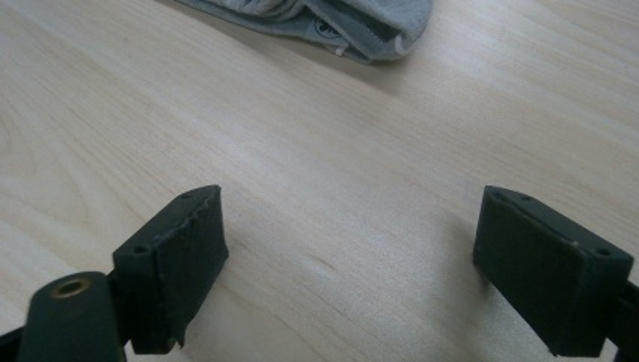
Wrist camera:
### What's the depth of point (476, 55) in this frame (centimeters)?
Close to 14.1 centimeters.

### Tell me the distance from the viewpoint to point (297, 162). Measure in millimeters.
I'd estimate 120 millimeters.

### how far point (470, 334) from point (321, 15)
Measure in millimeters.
~123 millimeters

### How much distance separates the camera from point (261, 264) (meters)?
Approximately 0.105 meters.

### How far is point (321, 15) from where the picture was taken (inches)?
Depth: 5.1 inches.

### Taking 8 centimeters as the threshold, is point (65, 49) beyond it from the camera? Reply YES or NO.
YES.

